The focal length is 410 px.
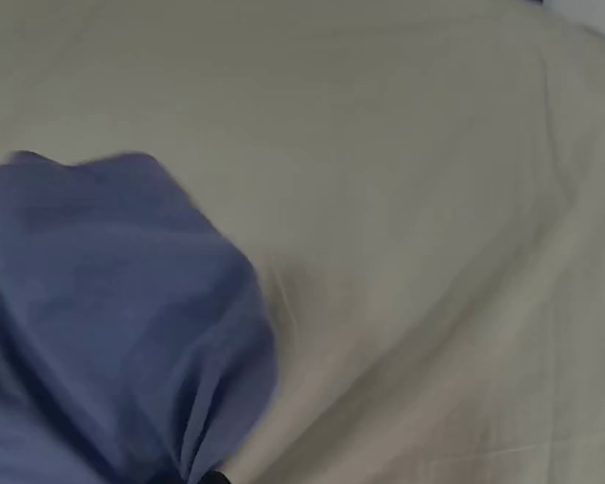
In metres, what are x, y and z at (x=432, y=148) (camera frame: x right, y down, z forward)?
(0.074, -0.052, 0.226)

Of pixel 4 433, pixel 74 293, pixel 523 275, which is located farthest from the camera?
pixel 523 275

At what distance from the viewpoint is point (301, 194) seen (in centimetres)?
18.5

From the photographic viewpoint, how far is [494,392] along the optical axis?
150 millimetres

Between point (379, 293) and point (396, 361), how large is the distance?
2.8cm

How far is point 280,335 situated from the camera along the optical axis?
145 mm

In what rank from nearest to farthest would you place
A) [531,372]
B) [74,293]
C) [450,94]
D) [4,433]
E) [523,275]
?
[4,433], [74,293], [531,372], [523,275], [450,94]

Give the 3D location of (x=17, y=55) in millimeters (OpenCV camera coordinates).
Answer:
(-190, -144, 230)

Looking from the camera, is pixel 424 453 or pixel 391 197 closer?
pixel 424 453

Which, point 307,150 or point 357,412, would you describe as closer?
point 357,412

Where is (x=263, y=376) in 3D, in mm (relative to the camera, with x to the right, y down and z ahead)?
(-12, 44, 130)

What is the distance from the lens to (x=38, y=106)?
0.645ft

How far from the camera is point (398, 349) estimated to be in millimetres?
152

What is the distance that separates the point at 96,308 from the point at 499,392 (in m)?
0.157

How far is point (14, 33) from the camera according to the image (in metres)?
0.253

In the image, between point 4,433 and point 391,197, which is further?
point 391,197

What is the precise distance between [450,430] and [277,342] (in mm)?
73

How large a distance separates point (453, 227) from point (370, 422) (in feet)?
0.335

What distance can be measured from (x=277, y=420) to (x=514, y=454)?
9.7 cm

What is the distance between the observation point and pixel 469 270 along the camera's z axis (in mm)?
181

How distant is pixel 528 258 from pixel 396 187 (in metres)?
0.075

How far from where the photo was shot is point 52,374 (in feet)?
0.370

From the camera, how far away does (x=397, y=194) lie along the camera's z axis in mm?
198
